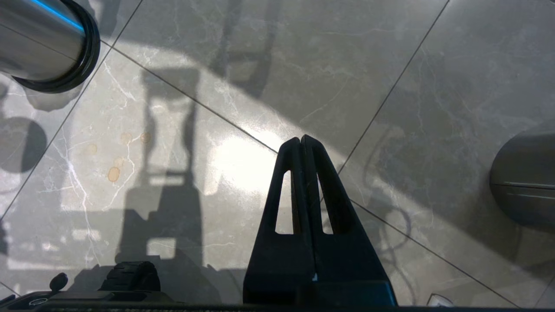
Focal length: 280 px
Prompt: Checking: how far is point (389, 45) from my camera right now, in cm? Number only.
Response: 60.9

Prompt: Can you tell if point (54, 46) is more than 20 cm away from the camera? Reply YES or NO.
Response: YES.

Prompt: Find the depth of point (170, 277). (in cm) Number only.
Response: 61.8

